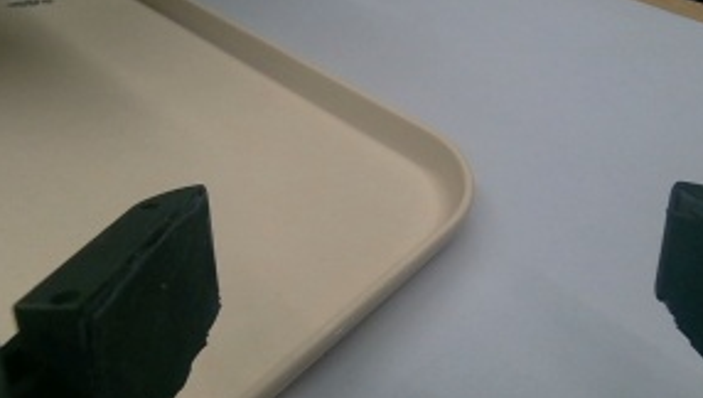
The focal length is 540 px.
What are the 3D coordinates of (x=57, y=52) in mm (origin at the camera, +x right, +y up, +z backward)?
(-129, 65, -242)

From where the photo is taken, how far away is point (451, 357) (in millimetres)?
140

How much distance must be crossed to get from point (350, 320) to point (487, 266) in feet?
0.167

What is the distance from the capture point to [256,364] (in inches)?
5.32

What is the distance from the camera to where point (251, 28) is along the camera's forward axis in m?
0.273

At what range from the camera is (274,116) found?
212mm

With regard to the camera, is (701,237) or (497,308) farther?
(497,308)

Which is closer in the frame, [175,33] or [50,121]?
[50,121]

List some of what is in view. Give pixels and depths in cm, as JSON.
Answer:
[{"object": "tray", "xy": [362, 175], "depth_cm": 18.9}]

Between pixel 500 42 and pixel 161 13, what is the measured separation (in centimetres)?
17.6

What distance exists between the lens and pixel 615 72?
10.11 inches

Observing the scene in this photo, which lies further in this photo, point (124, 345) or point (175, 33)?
point (175, 33)

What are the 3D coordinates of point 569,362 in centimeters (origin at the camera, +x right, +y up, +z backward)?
(5.8, -4.3, -13.9)

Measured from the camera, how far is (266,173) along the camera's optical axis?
0.616 feet

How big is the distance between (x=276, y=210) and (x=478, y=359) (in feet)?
0.254

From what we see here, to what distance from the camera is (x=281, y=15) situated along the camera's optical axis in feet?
0.933

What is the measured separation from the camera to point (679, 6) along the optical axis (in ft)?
1.203

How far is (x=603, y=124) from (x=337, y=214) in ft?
0.422
